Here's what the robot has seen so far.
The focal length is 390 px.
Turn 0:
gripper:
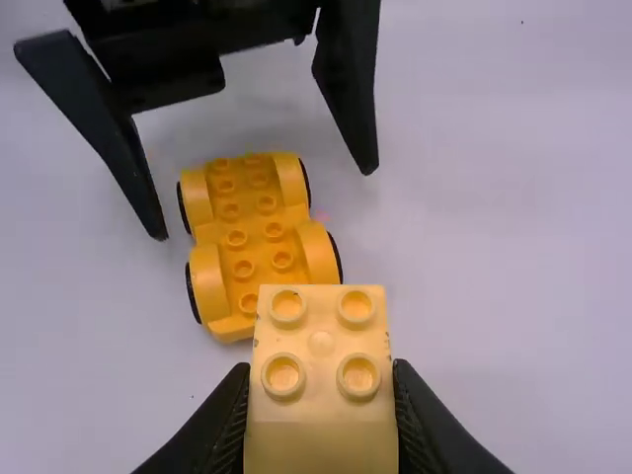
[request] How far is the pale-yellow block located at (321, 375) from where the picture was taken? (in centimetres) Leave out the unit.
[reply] 8.4
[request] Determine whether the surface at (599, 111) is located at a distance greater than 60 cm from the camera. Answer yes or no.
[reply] no
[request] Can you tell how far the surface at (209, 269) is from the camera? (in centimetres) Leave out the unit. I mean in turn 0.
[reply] 14.6
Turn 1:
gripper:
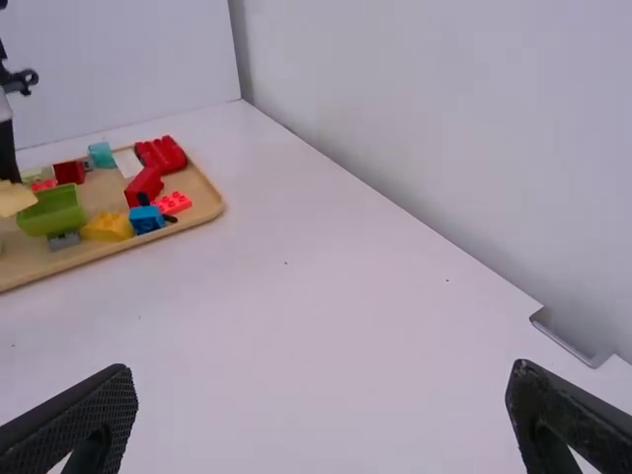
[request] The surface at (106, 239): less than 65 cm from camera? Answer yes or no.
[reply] yes
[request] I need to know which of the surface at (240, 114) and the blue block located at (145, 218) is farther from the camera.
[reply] surface at (240, 114)
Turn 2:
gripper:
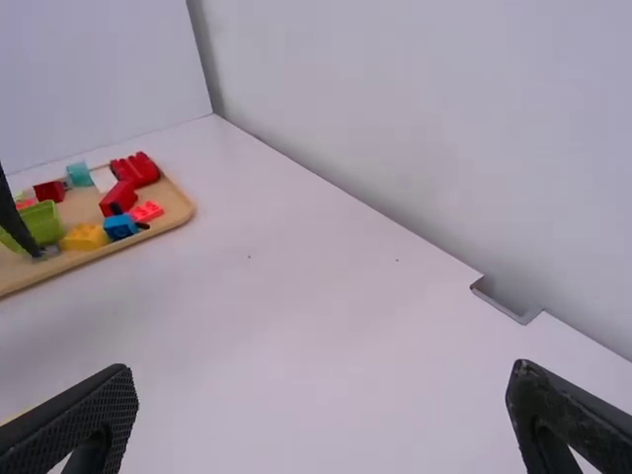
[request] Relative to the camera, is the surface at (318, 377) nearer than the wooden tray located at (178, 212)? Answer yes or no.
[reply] yes
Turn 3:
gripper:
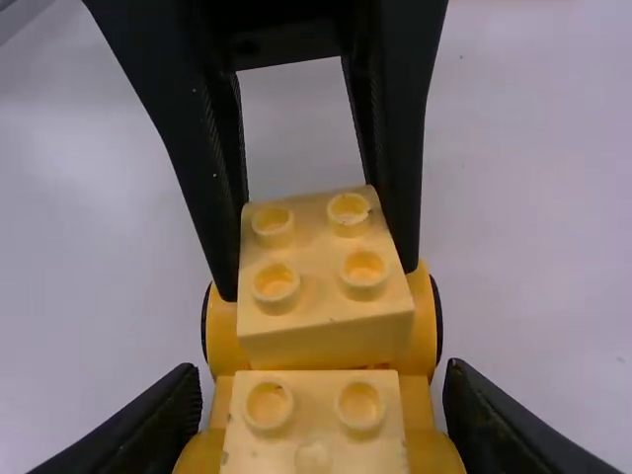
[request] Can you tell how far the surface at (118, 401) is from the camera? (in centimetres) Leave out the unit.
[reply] 11.1
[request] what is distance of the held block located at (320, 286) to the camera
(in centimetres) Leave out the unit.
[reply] 7.3
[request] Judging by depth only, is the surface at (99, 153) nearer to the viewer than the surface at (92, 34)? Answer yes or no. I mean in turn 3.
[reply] yes
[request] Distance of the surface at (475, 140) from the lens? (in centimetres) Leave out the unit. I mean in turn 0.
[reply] 24.3
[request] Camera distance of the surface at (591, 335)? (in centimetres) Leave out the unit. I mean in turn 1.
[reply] 37.0
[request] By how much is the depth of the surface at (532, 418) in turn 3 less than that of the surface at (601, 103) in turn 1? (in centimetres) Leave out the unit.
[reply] 23.8
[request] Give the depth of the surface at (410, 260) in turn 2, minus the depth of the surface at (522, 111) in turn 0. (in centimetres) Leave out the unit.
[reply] 18.1
